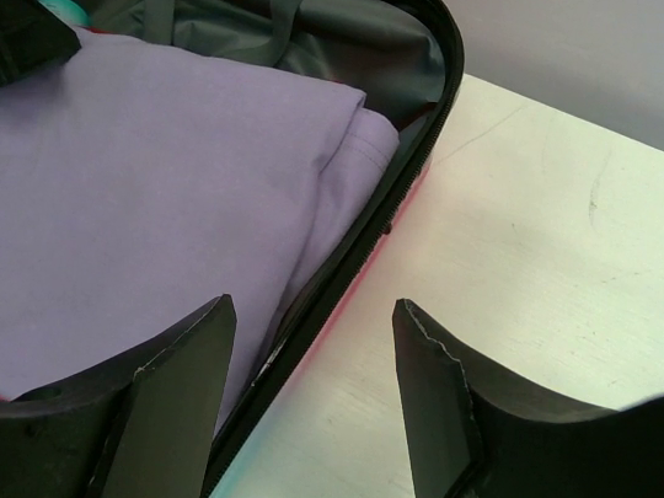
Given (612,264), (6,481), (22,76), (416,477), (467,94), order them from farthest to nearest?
(467,94) > (612,264) > (22,76) > (416,477) > (6,481)

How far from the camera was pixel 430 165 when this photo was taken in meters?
0.367

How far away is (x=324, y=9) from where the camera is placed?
0.318 meters

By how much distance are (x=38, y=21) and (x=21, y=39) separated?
0.064 ft

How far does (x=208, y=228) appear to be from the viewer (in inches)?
9.47

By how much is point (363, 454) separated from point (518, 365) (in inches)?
4.46

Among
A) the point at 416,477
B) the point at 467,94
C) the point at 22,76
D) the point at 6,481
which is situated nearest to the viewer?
the point at 6,481

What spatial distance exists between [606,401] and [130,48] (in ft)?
1.196

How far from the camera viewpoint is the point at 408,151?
24.5 cm

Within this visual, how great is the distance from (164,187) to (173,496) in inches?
7.37

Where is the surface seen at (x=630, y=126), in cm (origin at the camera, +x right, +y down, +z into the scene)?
(22.2, -9.2, 35.6)

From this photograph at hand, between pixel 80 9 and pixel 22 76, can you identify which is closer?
pixel 22 76

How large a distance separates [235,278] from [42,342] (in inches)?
3.84

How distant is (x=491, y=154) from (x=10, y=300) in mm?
325

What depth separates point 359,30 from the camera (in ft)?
1.035

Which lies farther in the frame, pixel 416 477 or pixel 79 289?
pixel 79 289

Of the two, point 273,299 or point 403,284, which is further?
point 403,284

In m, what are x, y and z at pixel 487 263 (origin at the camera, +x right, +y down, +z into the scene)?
(0.108, 0.010, 0.334)

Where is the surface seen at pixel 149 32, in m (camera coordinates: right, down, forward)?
(-0.141, -0.167, 0.372)

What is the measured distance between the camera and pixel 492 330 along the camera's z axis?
0.316 meters

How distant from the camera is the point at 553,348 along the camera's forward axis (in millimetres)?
308

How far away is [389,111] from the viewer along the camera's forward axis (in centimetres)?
31.2

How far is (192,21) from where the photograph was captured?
37.7 centimetres
